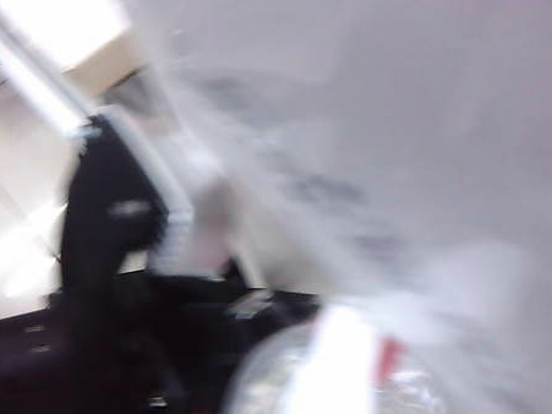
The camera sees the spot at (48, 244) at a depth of 45.6 inches.
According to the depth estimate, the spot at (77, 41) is 11.2 inches from the camera.
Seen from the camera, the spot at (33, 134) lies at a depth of 52.1 inches.
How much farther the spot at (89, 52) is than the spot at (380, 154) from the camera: 7.9 inches.
